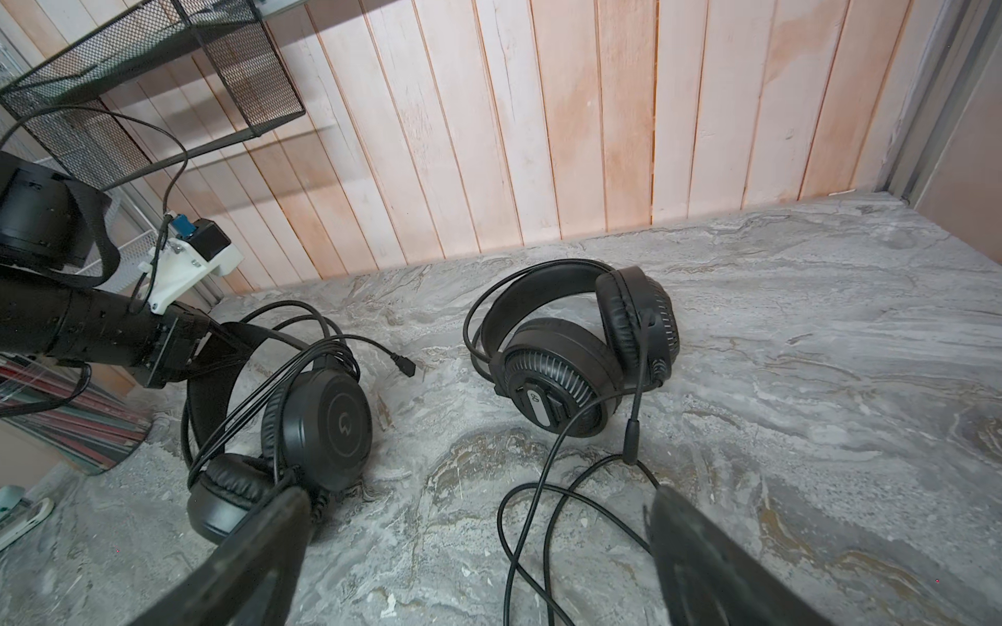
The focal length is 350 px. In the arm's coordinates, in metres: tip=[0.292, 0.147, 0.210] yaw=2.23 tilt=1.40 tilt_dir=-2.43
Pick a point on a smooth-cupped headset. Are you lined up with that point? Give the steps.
Smooth-cupped headset: pixel (324, 428)
Spot straight below the gripper: below the picture
Offset right in the picture ≈ -0.161 m
Offset up in the picture ≈ 0.130 m
Picture right, in the arm's axes = (cos(yaw), sin(yaw)) = (cos(2.23), sin(2.23)) = (-0.612, 0.790)
Picture up, in the arm's axes = (-sin(yaw), cos(yaw)) = (-0.790, -0.612)
Move = offset right · picture right + offset up · picture up = -0.161 · (-0.612, 0.790) + 0.130 · (-0.790, -0.612) = (-0.004, -0.207) m
Goal = tip + move = (0.292, 0.147) + (-0.004, -0.207) = (0.288, -0.060) m
Distance to move = √((-0.004)² + (-0.207)²) = 0.207 m
Lined up (within 0.02 m)? 0.207 ≥ 0.02, so no
